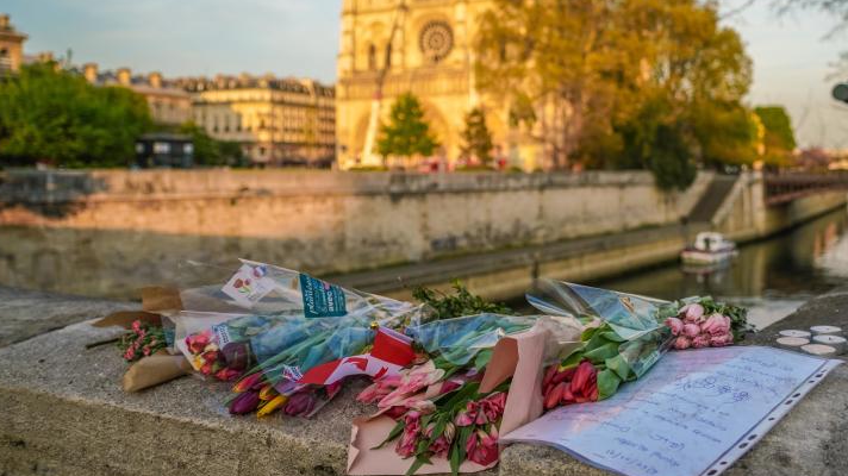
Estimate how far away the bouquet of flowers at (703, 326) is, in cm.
234.8
